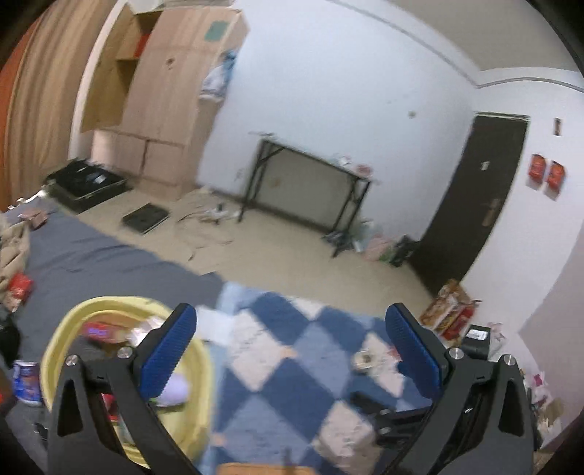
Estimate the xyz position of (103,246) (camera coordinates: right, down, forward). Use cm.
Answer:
(-41.6, 1.1, 37.3)

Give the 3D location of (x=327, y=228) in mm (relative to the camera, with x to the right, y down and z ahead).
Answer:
(362, -128, 2175)

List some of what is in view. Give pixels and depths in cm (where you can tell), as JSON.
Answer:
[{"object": "blue packet", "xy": [26, 376]}, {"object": "yellow basin", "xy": [110, 303], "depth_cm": 27.0}, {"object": "blue-and-white checked rug", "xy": [292, 365], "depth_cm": 34.6}, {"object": "loose red box", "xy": [18, 289]}, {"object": "grey blanket", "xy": [91, 256]}]

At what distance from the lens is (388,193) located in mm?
2004

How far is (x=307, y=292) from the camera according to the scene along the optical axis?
1316 mm

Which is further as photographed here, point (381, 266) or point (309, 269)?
point (381, 266)

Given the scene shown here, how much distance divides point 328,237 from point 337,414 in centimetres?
177.1

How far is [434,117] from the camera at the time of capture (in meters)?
1.625

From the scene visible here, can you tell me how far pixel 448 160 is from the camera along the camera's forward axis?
5.941 feet

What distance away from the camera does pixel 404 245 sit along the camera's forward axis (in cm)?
205.6

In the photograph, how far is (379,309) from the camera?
1.409m

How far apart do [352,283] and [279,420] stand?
4.596 feet

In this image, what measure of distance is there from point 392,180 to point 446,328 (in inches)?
55.27

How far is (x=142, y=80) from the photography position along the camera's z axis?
1.136m

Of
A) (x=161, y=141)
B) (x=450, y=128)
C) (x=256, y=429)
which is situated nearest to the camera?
(x=256, y=429)

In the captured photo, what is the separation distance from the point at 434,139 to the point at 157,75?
251.7 centimetres

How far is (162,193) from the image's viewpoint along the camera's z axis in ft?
5.255

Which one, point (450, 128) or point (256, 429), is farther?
point (450, 128)
